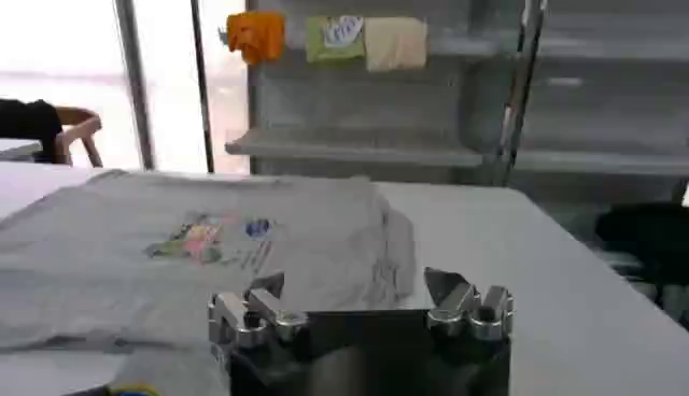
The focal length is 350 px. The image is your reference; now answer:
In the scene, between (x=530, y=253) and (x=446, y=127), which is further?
(x=446, y=127)

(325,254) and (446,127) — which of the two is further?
(446,127)

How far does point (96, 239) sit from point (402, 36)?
3.254 feet

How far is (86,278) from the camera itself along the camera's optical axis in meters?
0.369

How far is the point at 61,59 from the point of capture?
1799mm

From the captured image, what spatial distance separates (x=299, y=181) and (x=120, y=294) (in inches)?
15.34

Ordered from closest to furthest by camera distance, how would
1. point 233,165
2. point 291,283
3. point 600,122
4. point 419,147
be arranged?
point 291,283, point 419,147, point 600,122, point 233,165

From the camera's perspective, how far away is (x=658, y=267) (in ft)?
3.887

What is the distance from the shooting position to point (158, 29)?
1.694m

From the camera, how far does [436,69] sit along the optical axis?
146.6 cm

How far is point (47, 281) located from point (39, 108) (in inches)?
72.38

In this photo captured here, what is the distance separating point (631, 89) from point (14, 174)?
6.719ft

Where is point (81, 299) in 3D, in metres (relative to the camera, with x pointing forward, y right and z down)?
(0.335, -0.257, 0.093)

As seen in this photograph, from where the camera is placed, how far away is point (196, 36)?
1027 mm

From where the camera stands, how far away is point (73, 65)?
1.803m

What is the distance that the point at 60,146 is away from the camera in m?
1.375

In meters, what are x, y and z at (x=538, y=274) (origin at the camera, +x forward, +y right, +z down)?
(0.420, 0.231, 0.086)

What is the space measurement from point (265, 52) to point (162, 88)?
0.984 m

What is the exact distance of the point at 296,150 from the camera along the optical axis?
48.26 inches

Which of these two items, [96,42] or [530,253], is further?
[96,42]

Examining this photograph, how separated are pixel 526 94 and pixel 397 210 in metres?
0.740

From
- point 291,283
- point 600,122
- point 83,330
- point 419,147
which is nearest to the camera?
point 83,330

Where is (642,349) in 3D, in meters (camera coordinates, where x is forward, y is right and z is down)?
(0.315, 0.268, 0.132)
